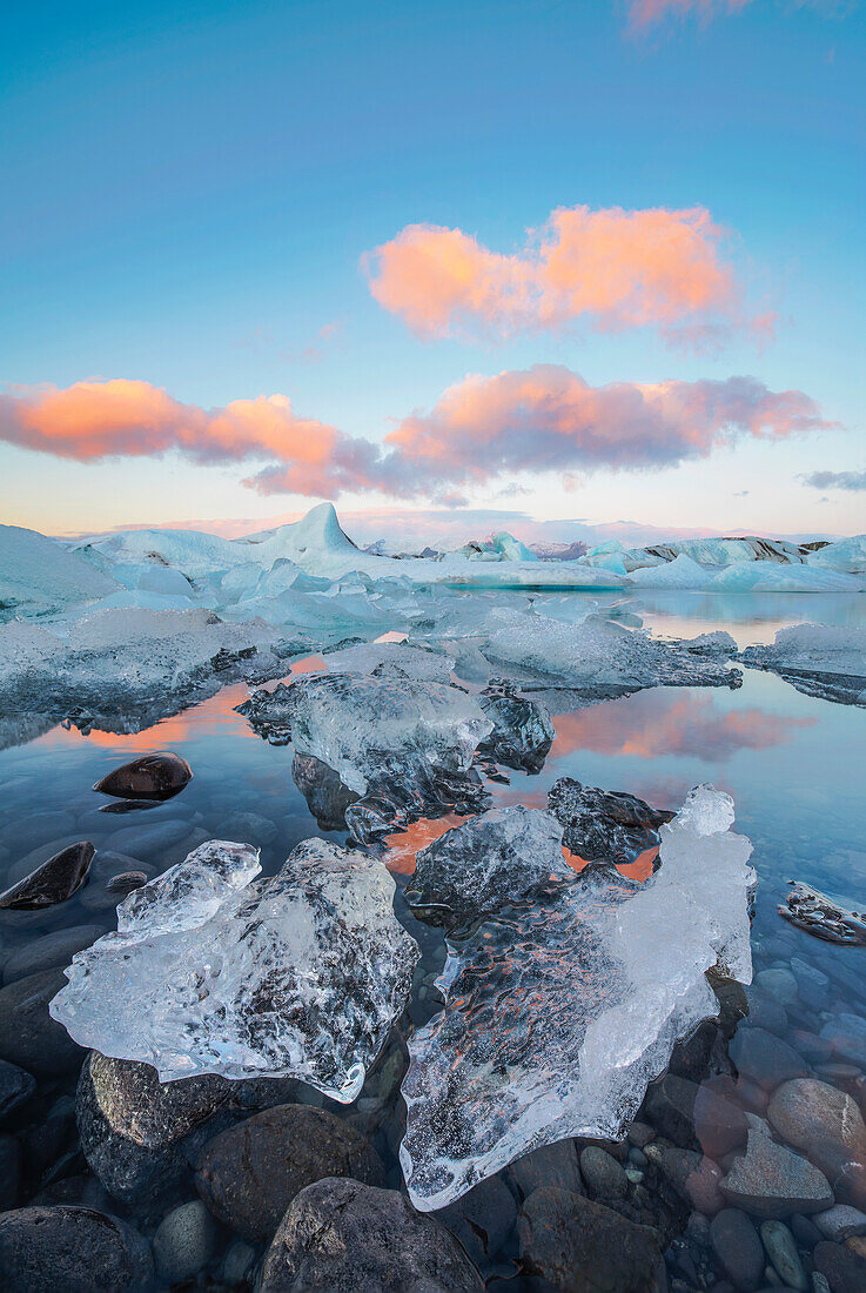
Prompt: Would the clear ice chunk near (574,1005) go between two walls 600 mm apart? Yes or no?
Response: yes

Prompt: Please report the distance between the lens and the wet rock near (280,1164).
Response: 587 mm

Prompt: From the wet rock near (280,1164), how far is the clear ice chunk near (574,1005)?
Response: 322 mm

